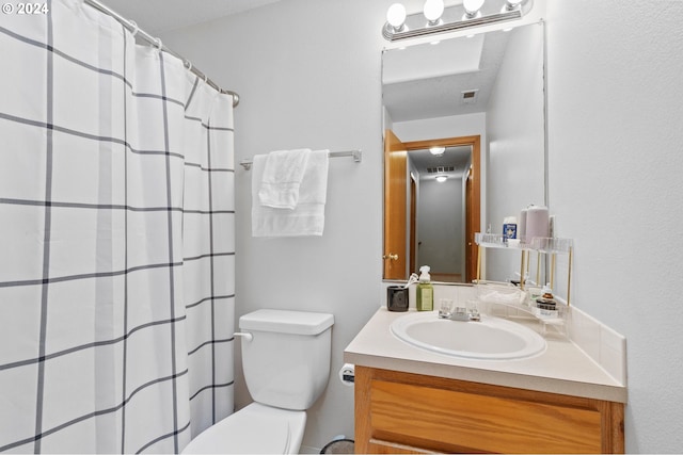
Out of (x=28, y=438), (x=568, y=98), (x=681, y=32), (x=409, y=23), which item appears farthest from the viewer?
(x=409, y=23)

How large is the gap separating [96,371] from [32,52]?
0.94 m

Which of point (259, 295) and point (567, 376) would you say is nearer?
point (567, 376)

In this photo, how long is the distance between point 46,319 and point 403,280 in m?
1.25

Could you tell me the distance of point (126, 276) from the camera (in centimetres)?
106

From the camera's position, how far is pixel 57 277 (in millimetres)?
876

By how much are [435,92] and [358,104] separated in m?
0.36

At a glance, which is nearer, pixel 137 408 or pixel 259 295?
pixel 137 408

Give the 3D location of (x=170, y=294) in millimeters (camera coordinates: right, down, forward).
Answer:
(-659, 258, 1205)

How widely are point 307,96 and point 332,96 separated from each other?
0.45 feet

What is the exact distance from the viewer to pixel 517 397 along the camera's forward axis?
2.58 ft

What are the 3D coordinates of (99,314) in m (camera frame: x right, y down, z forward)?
(-0.76, 0.28, 0.99)

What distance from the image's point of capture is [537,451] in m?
0.76

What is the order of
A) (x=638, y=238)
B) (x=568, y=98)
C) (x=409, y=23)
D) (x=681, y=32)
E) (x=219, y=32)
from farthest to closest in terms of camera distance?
1. (x=219, y=32)
2. (x=409, y=23)
3. (x=568, y=98)
4. (x=638, y=238)
5. (x=681, y=32)

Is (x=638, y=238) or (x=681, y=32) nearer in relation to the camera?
(x=681, y=32)

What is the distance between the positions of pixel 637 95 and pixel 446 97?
83 cm

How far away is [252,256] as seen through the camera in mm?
1707

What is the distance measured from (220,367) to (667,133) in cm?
180

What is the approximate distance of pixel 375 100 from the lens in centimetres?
149

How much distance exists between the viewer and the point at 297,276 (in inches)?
63.8

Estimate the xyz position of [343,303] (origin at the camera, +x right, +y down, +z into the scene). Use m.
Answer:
(0.01, 0.37, 1.54)

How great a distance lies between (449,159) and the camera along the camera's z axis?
1.41 m

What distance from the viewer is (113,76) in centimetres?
102
